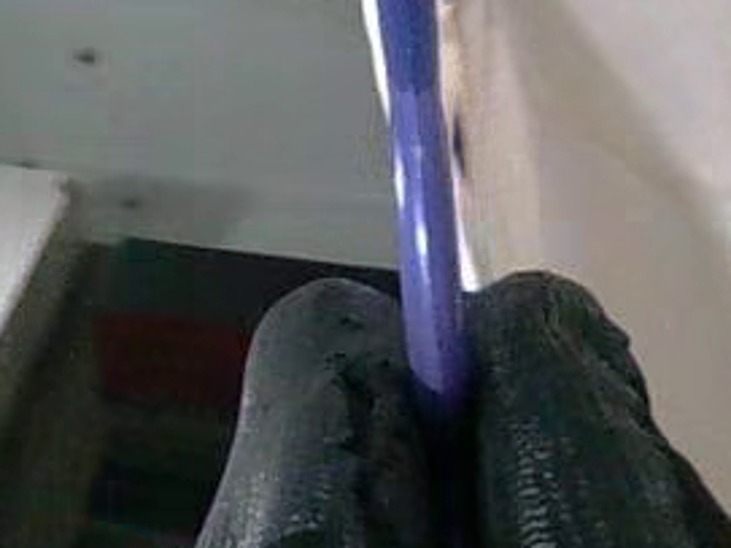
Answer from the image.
**Question:** How far back from the lens is pixel 352,325? Roughly is fine.
**Answer:** approximately 3 in

**Question:** What's the range from the camera to pixel 697,481? Roughly is fine.
**Answer:** approximately 3 in

**Question:** Give me the range from the camera to pixel 246,441. Roughly is fine.
**Answer:** approximately 3 in

**Question:** what depth is pixel 468,333 at
Roughly is fine.
**Answer:** approximately 3 in

**Question:** Let me know whether pixel 306,336 is farther from the camera than 7 in.
**Answer:** no

**Question:** distance from camera to pixel 578,441? Roughly is fine.
**Answer:** approximately 3 in

